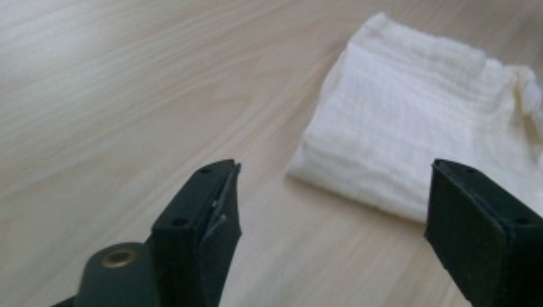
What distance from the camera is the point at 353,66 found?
8.99 inches

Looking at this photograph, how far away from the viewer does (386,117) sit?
202mm

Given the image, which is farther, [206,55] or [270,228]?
[206,55]

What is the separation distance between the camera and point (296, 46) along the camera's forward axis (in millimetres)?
264

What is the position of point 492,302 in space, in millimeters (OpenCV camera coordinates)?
(42, 28, 65)

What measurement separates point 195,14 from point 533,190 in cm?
25.2

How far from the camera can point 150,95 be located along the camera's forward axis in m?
0.215

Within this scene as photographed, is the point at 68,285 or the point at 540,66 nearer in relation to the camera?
the point at 68,285

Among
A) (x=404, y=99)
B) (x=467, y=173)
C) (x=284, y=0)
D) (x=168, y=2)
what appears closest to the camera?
(x=467, y=173)

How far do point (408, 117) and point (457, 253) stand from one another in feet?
0.479

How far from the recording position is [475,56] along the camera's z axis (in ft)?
0.757

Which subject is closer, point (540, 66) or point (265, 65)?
point (265, 65)

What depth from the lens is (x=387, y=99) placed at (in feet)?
0.713

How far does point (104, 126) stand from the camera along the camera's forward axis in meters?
0.198

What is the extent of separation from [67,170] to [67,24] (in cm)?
11.1

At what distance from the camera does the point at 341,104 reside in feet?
0.645

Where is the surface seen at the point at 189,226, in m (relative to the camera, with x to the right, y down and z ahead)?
(-0.015, 0.014, 0.071)

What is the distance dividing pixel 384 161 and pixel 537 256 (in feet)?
0.391

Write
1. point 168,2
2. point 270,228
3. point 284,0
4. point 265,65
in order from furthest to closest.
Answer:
point 284,0 → point 168,2 → point 265,65 → point 270,228

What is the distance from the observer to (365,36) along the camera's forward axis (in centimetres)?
24.5

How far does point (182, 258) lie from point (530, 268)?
6.5cm

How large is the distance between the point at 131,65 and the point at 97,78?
21 millimetres

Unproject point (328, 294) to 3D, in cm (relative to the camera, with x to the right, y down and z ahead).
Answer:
(2.6, 6.4, 16.2)
